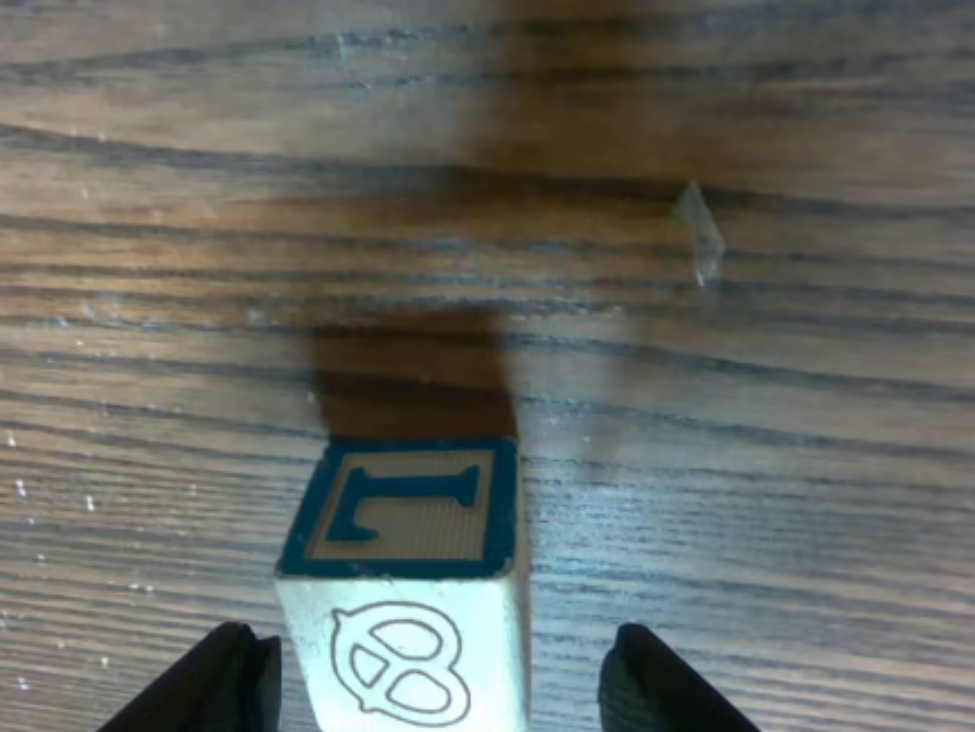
EE vertical move in image to aim at the pale wooden cube @ <404, 555> ... up
